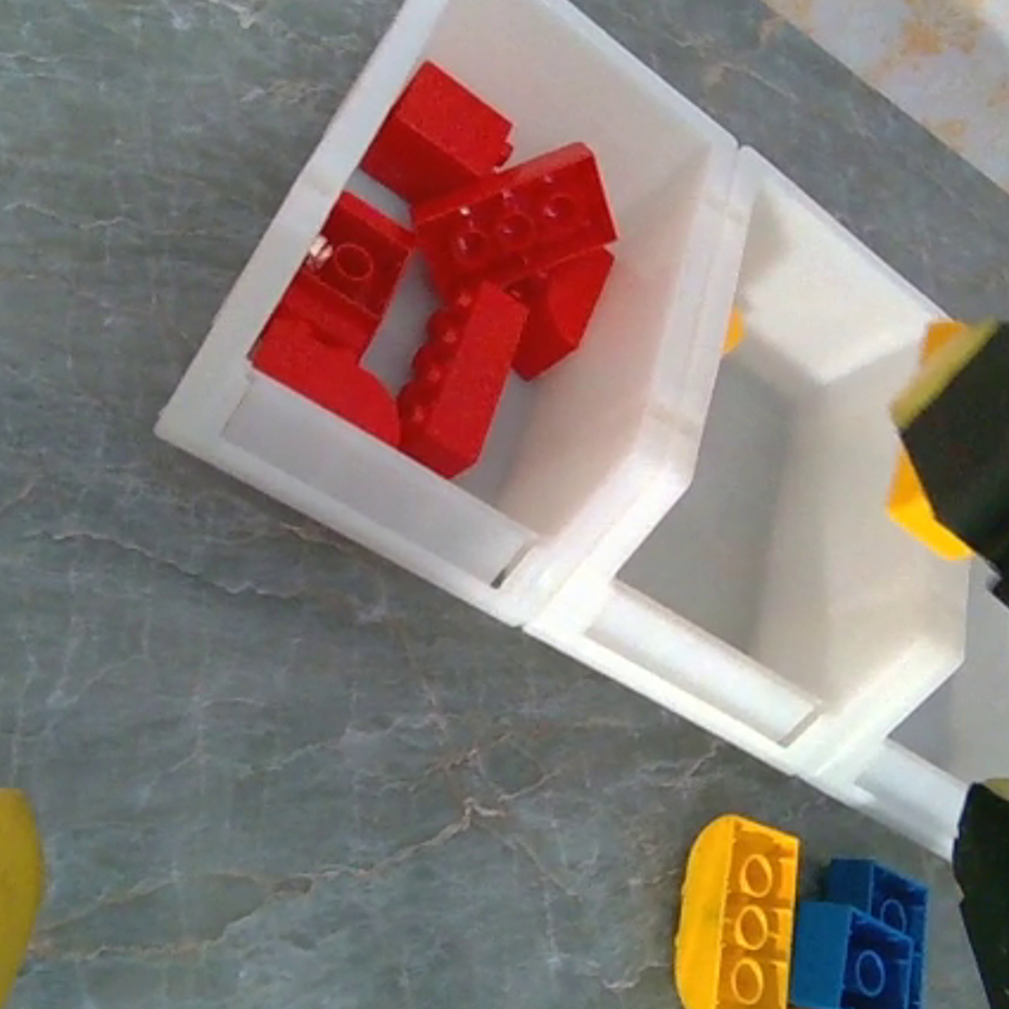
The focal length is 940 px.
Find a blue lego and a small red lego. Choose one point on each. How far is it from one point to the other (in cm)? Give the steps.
Blue lego: at (853, 965), depth: about 29.6 cm
Small red lego: at (440, 138), depth: about 31.6 cm
Difference across the image: about 30.2 cm
Depth difference = 31.6 - 29.6 = 2.0 cm
Total distance = sqrt(difference across the image^2 + depth difference^2) = sqrt(30.2^2 + 2.0^2) = 30.3 cm
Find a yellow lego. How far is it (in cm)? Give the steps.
Position in the image: (741, 865)
Edge pixels: (680, 926), (791, 934)
Span in pixels = sqrt((791 - 680)^2 + (934 - 926)^2) = 111 px
True span: about 3.8 cm
Depth = focal length * true span / span in pixels = 940 * 3.8 / 111 = 32.2 cm
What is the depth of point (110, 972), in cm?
22.5
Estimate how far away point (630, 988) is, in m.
0.296
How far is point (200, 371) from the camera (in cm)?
23.7
